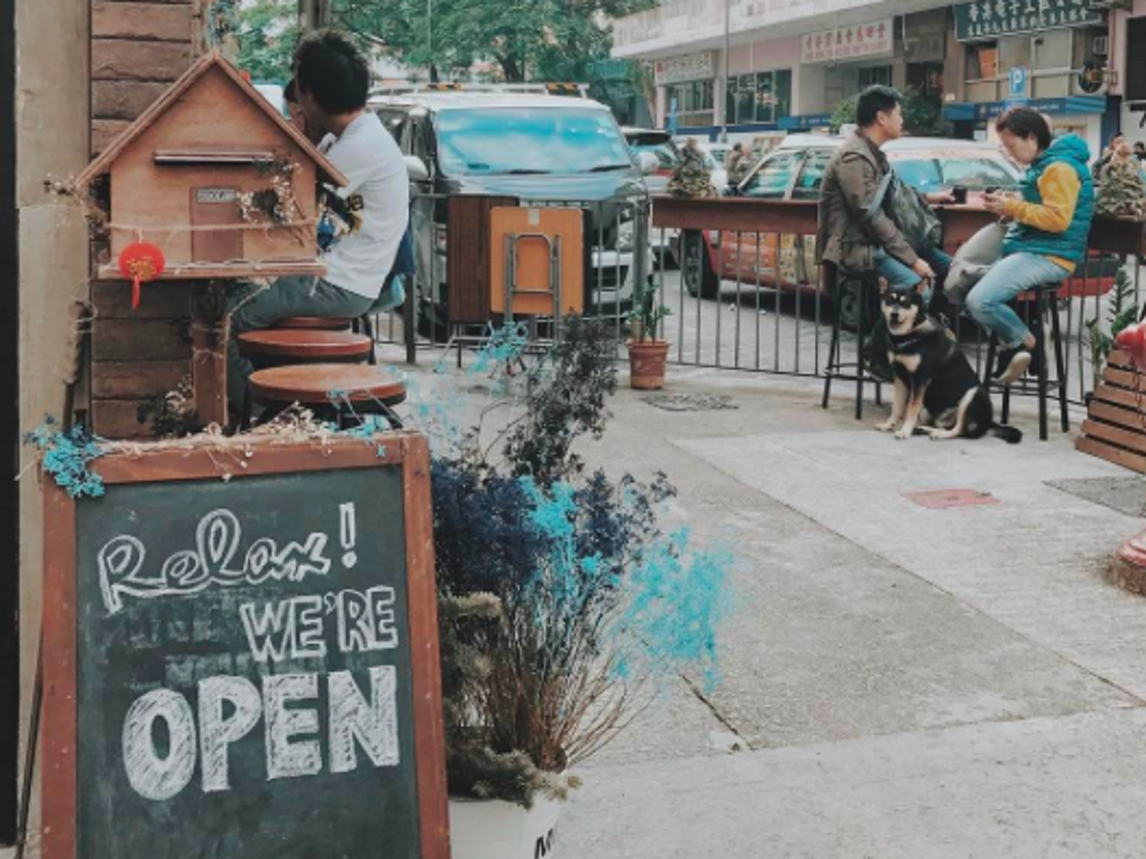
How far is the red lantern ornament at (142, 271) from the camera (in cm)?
318.2
